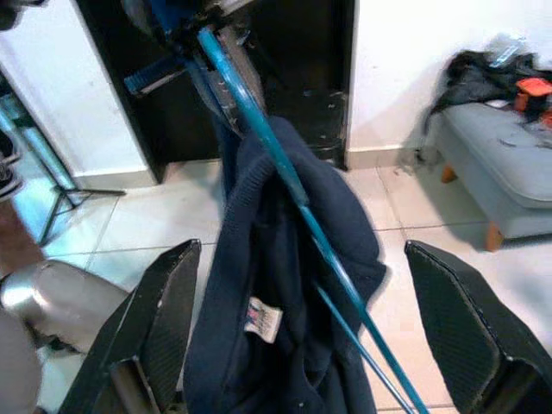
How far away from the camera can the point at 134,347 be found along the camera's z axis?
0.224 ft

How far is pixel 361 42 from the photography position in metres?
1.093

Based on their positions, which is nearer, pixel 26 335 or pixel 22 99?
pixel 26 335

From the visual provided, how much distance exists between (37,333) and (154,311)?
1.296ft

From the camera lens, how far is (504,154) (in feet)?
2.937

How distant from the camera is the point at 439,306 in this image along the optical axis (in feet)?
0.296

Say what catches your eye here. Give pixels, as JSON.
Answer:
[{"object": "blue hanger", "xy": [286, 178]}]

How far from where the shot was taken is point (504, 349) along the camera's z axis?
0.067 metres

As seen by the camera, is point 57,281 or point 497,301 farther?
point 57,281

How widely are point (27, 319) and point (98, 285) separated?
8.0 cm

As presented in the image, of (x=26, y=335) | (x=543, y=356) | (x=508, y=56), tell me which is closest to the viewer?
(x=543, y=356)

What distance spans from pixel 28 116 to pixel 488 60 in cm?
152.2

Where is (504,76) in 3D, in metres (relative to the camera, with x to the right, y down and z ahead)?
(0.685, -0.373, 1.023)

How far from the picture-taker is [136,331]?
72mm

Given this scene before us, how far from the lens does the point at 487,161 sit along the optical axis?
3.031 feet

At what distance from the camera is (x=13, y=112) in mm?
1180

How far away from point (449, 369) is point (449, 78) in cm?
125.4

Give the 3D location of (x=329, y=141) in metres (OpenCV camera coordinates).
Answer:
(0.152, -0.166, 0.956)
